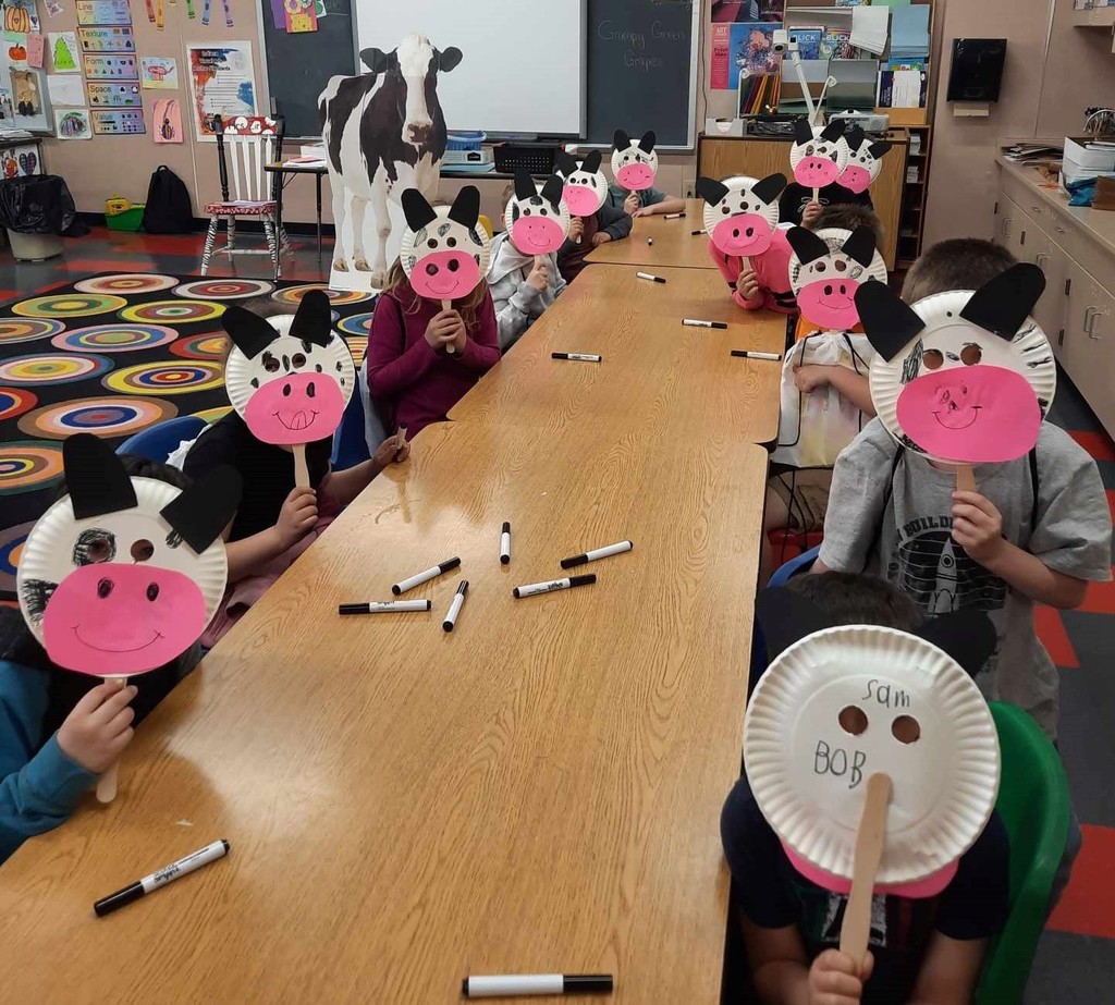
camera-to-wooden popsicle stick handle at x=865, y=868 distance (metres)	1.24
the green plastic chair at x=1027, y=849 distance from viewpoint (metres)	1.48
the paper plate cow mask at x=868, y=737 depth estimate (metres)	1.25
